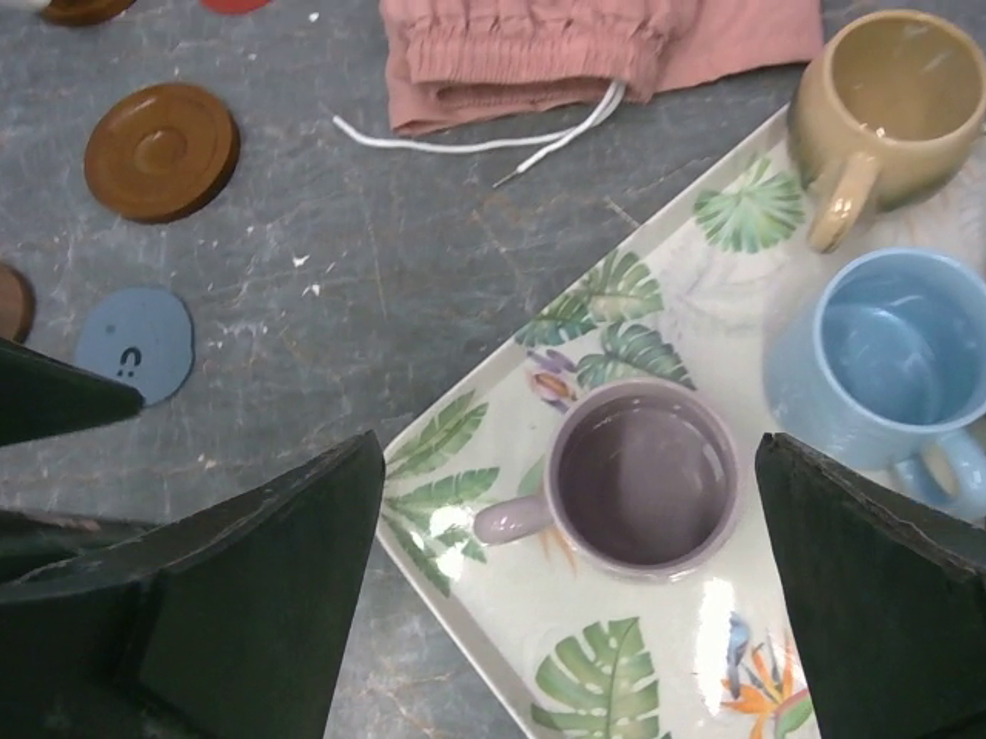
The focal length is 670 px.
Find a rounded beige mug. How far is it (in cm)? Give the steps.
Position in the image: (892, 96)
Edges: (834, 37), (923, 195)
Span in pixels = sqrt((923 - 834)^2 + (195 - 37)^2) = 181 px
Actual span ≈ 9.7 cm
Depth = focal length * actual span / span in pixels = 670 * 9.7 / 181 = 35.9 cm
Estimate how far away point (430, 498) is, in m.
0.393
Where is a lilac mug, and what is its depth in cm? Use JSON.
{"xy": [633, 499], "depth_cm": 36.8}
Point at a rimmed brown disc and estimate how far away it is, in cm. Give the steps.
Position in the image: (162, 145)
Edges: (108, 207), (217, 98)
Span in pixels = sqrt((217 - 108)^2 + (207 - 98)^2) = 154 px
Actual span ≈ 10.8 cm
Depth = focal length * actual span / span in pixels = 670 * 10.8 / 154 = 47.0 cm
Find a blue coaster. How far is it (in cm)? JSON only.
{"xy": [134, 337], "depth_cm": 44.0}
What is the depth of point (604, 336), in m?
0.410
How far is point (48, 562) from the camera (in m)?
0.197
